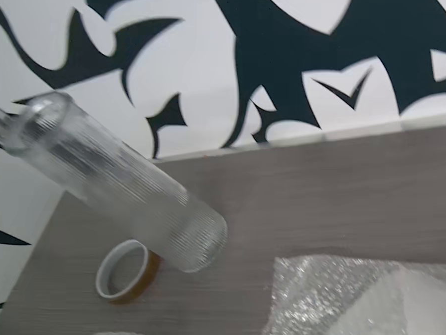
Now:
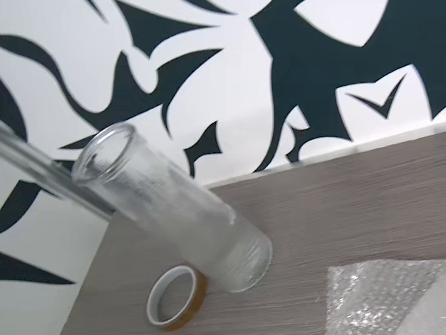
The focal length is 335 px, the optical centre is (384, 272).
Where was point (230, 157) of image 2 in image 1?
[195, 130]
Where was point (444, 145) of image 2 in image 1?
[409, 143]
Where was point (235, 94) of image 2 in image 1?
[198, 67]
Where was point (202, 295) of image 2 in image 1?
[153, 272]
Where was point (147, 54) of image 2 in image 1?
[102, 15]
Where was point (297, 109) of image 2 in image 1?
[261, 89]
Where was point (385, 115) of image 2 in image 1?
[353, 105]
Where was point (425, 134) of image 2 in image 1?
[393, 129]
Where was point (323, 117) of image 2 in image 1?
[289, 100]
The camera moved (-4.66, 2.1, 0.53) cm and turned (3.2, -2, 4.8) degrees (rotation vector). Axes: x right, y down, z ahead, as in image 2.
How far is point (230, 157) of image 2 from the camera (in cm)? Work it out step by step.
Same point in image 1: (195, 130)
Lens distortion: small, but non-square pixels can throw off triangulation
Depth ≈ 55.8 cm
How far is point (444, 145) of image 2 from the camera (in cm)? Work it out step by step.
Same point in image 1: (409, 143)
Lens distortion: small, but non-square pixels can throw off triangulation
Depth ≈ 44.4 cm
